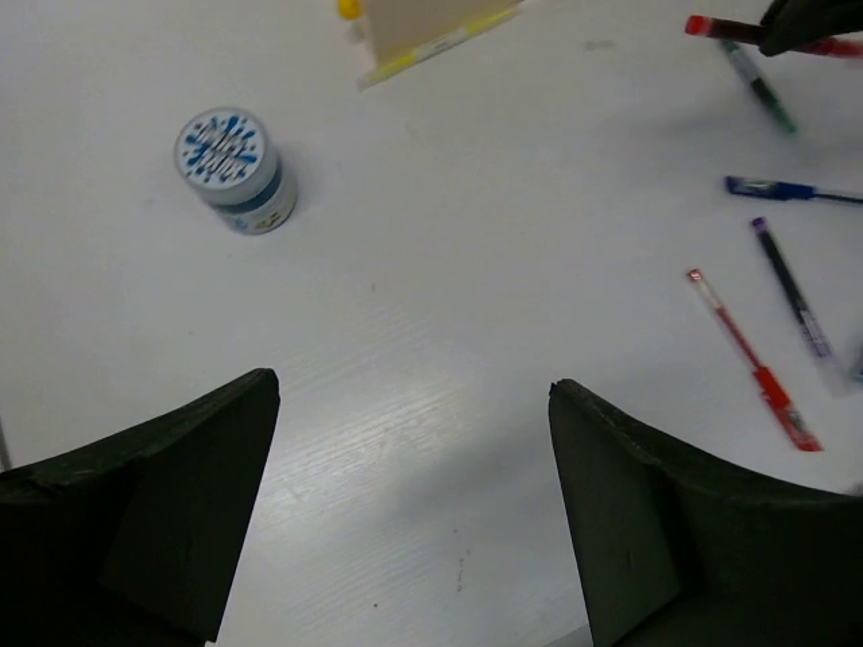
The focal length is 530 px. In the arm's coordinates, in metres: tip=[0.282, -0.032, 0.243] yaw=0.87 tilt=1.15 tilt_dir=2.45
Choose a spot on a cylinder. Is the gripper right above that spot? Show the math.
Cylinder: at (235, 170)
Spot straight below the gripper: (431, 438)
Offset right in the picture ≈ -0.128 m
Offset up in the picture ≈ 0.166 m
Picture right, in the arm's axes = (cos(yaw), sin(yaw)) = (cos(0.87), sin(0.87)) = (0.645, 0.764)
Picture up, in the arm's axes = (-sin(yaw), cos(yaw)) = (-0.764, 0.645)
Move = offset right × picture right + offset up × picture up = -0.128 × (0.645, 0.764) + 0.166 × (-0.764, 0.645) = (-0.209, 0.009) m
New position = tip + move = (0.282, -0.032) + (-0.209, 0.009) = (0.073, -0.023) m
Distance to move = √((-0.209)² + 0.009²) = 0.209 m
Lined up (within 0.02 m)? 0.209 ≥ 0.02, so no
